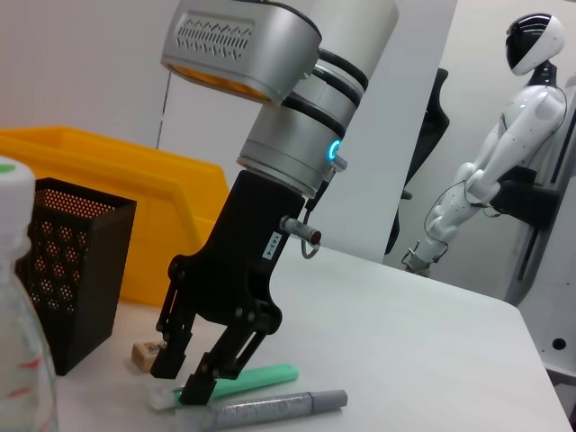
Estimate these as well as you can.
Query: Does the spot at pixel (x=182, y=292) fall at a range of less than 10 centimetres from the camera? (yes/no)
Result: No.
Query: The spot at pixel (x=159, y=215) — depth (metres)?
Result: From the lens, the spot at pixel (x=159, y=215) is about 0.463 metres away.
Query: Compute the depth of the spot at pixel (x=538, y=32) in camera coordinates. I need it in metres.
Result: Looking through the camera, the spot at pixel (x=538, y=32) is about 1.834 metres away.
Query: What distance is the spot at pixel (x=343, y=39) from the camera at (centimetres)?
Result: The spot at pixel (x=343, y=39) has a depth from the camera of 32.5 centimetres.
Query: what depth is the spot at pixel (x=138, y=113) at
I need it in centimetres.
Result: From where the picture was taken, the spot at pixel (x=138, y=113) is about 82.0 centimetres away.
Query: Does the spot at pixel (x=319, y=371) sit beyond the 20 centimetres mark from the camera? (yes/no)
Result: Yes.
